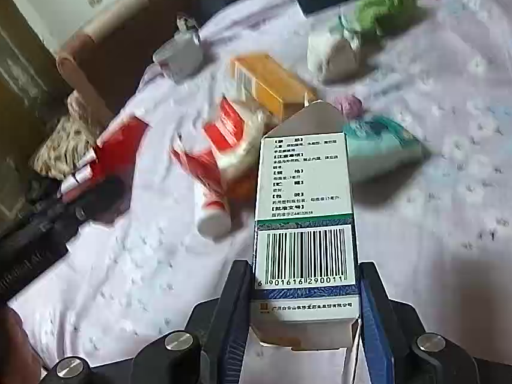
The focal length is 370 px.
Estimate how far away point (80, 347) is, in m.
0.283
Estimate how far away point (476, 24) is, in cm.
36.7
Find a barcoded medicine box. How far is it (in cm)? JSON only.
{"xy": [305, 304], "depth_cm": 10.9}
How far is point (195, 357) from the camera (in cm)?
7.5
